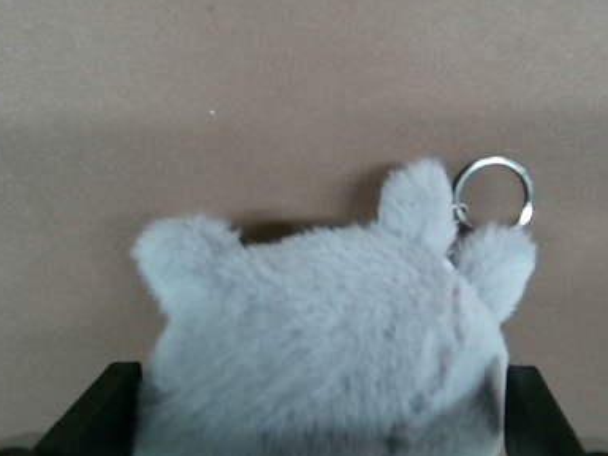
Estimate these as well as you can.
**Question:** Give the lateral move that would center the gripper on the grey toy seen at column 326, row 369. Answer in centimetres.
**Answer:** right 0.3 centimeters

